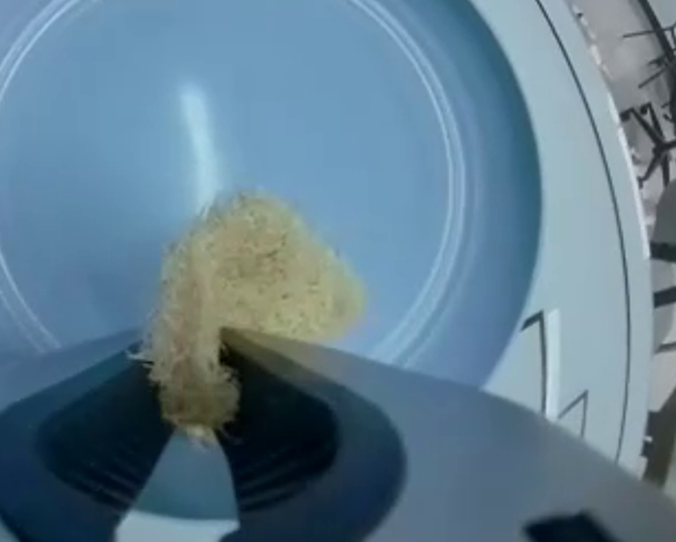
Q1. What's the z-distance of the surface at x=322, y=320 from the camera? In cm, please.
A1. about 13.5cm

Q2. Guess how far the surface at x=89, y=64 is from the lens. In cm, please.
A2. about 8.9cm

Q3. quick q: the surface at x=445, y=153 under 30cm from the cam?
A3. yes

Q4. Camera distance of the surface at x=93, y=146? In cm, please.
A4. about 9.6cm

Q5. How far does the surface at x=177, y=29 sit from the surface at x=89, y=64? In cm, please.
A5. about 4.2cm

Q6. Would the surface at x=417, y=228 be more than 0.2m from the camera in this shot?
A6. no

